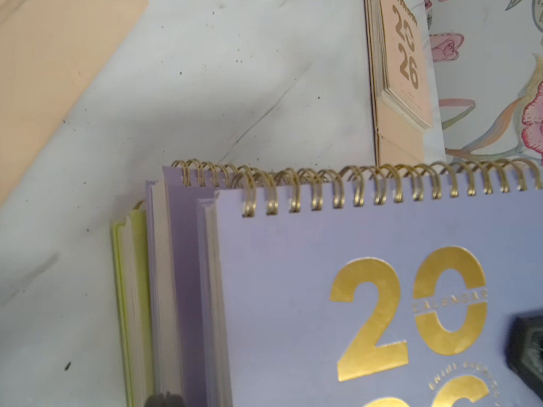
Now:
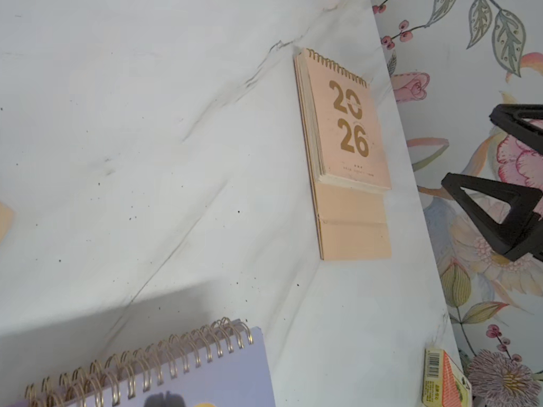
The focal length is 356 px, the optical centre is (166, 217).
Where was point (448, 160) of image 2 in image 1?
[473, 121]
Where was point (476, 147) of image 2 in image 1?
[502, 108]
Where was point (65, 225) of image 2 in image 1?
[186, 39]
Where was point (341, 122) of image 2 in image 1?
[400, 47]
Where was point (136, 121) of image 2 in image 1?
out of view
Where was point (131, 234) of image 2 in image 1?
[238, 75]
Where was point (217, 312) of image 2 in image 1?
hidden
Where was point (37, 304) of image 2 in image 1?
[162, 106]
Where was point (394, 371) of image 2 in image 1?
hidden
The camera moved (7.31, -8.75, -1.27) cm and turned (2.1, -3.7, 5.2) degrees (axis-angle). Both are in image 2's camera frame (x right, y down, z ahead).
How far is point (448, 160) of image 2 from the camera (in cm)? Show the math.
Same point in image 1: (473, 121)
Lens distortion: small, but non-square pixels can throw off triangulation
Depth ~ 56.4 cm
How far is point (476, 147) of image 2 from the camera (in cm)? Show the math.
Same point in image 1: (502, 108)
Lens distortion: small, but non-square pixels can throw off triangulation
Depth ~ 53.6 cm
